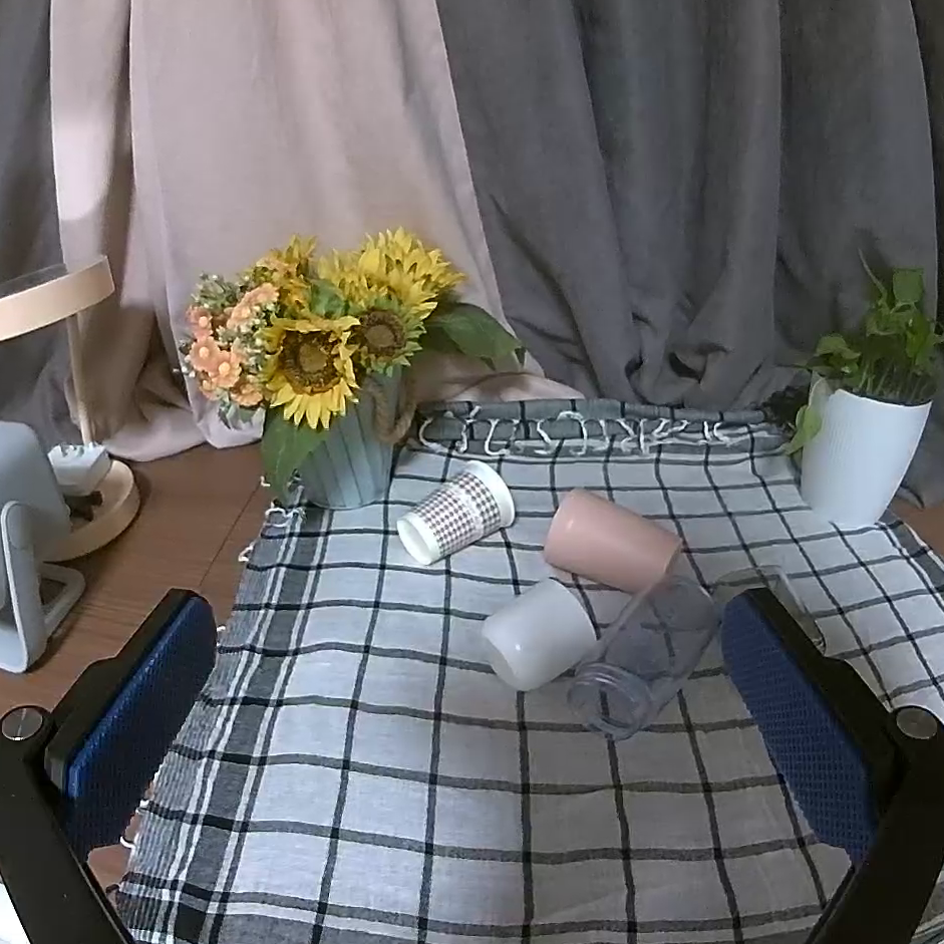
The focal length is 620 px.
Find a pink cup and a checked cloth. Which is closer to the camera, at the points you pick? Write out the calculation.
Pink cup: at (601, 541), depth ≈ 50.2 cm
Checked cloth: at (372, 835), depth ≈ 31.5 cm
Depths: 31.5 < 50.2
Answer: checked cloth
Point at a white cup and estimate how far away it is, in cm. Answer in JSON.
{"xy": [534, 636], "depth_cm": 40.6}
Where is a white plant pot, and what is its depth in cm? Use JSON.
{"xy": [857, 458], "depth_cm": 53.5}
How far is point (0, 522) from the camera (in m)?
0.387
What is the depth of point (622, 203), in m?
0.614
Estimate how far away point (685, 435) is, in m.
0.729
